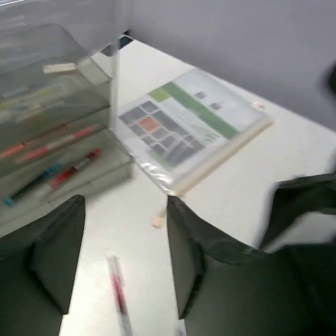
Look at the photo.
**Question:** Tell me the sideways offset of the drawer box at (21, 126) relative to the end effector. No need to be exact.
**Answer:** Lining my fingers up with the drawer box at (21, 126) takes a sideways move of 6 inches to the left.

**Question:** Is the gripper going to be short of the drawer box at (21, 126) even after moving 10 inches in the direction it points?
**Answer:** no

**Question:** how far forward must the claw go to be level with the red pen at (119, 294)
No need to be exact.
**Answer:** Moving straight along its axis, the tool tip reaches the level of the red pen at (119, 294) after 1 inch.

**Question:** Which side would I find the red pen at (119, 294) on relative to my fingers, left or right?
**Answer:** To center on the red pen at (119, 294), the arm must translate left.

